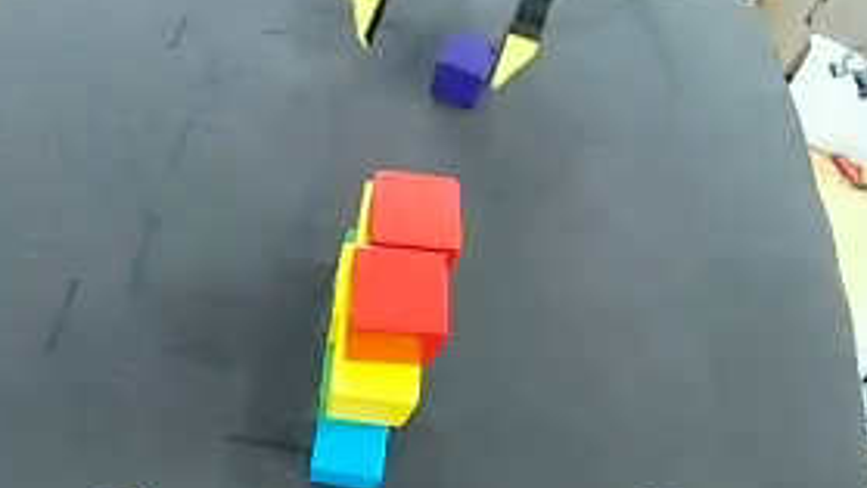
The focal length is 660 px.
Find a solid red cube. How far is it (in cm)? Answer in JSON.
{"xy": [411, 212], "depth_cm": 22.9}
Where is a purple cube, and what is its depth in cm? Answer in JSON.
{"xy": [467, 57], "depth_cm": 40.0}
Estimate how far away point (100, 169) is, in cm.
35.1
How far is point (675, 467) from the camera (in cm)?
31.9
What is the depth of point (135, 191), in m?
0.35
